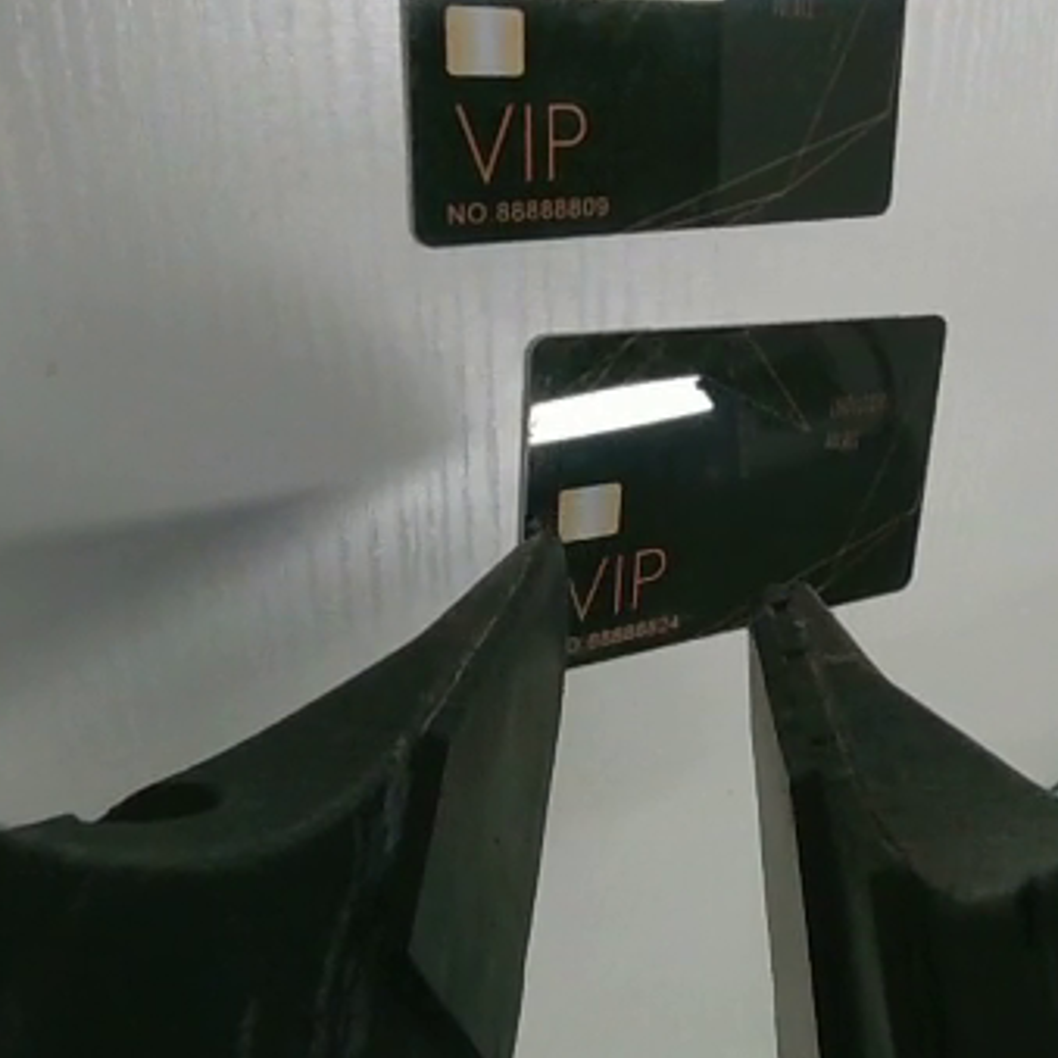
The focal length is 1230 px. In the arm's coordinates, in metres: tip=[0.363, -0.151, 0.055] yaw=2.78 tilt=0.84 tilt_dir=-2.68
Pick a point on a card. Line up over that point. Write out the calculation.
Card: at (653, 17)
Where the gripper would land: (505, 523)
Gap right in the picture ≈ 0.025 m
Gap up in the picture ≈ 0.069 m
Picture right, in the arm's axes = (cos(yaw), sin(yaw)) = (cos(2.78), sin(2.78)) = (-0.935, 0.354)
Picture up, in the arm's axes = (-sin(yaw), cos(yaw)) = (-0.354, -0.935)
Move = gap right × picture right + gap up × picture up = 0.025 × (-0.935, 0.354) + 0.069 × (-0.354, -0.935) = (-0.048, -0.056) m
New position = tip + move = (0.363, -0.151) + (-0.048, -0.056) = (0.315, -0.207) m
Distance to move = √((-0.048)² + (-0.056)²) = 0.074 m
Lined up before moving (within 0.02 m)? 0.074 ≥ 0.02, so no
